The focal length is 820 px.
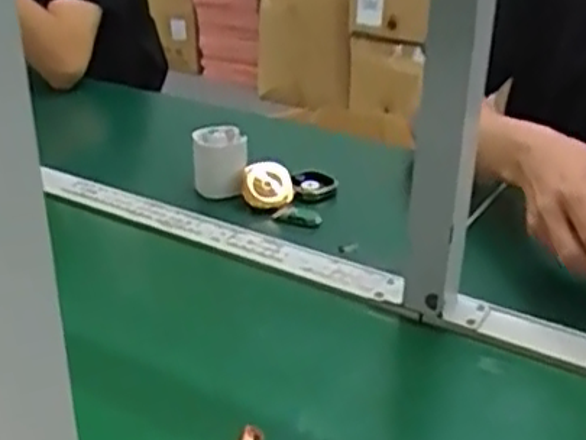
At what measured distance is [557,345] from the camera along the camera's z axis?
26.92 inches

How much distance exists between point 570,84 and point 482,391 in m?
0.393

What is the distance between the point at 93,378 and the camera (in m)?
0.660

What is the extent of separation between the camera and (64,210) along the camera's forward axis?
880mm

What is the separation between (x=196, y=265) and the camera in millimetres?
789

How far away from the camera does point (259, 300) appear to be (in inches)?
29.31

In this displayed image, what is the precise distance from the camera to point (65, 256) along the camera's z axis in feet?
2.573

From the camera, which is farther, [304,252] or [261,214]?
[261,214]

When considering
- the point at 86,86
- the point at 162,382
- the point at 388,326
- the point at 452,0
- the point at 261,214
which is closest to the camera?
the point at 452,0

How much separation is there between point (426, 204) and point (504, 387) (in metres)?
0.154

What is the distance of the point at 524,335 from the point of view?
0.698 m

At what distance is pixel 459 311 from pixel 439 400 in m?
0.119

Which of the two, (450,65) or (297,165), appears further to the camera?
(297,165)

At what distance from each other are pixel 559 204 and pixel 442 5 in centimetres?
21.1

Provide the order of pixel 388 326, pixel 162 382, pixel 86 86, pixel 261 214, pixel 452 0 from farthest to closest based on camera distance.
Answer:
1. pixel 86 86
2. pixel 261 214
3. pixel 388 326
4. pixel 162 382
5. pixel 452 0

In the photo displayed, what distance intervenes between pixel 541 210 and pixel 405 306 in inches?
5.64

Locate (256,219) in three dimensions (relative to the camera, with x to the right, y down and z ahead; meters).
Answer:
(-0.040, -0.001, 0.896)

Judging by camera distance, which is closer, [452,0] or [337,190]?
[452,0]

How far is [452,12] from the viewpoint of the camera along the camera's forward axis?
0.587 m

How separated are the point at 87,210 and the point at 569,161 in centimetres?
51.1

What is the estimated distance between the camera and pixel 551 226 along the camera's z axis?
700 mm

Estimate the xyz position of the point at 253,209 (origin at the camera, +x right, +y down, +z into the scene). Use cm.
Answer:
(-4.3, -1.2, 89.0)

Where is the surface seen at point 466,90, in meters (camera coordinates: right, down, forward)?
(0.130, -0.097, 0.616)
